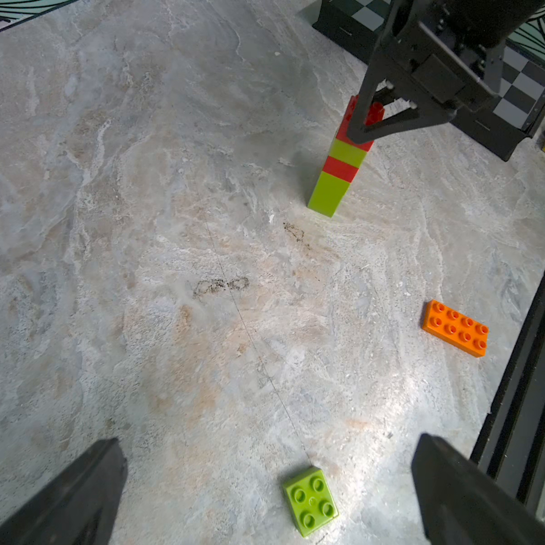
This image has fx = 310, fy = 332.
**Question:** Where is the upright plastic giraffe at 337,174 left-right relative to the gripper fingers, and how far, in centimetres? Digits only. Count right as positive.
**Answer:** 6.9

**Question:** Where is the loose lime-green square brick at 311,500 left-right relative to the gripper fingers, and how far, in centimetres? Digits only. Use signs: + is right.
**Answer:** 3.5

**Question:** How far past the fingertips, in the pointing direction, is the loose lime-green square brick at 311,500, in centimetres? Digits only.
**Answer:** 8.0

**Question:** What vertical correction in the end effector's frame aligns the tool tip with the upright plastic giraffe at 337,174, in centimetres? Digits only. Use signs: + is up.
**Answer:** 3.6

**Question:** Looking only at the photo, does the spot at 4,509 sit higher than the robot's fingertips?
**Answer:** no

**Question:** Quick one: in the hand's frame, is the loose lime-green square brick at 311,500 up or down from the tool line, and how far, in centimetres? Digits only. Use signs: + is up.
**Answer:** -17.0

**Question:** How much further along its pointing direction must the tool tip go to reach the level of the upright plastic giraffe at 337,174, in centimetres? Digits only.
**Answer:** 24.9

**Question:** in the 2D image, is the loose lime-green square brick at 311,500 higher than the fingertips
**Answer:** no

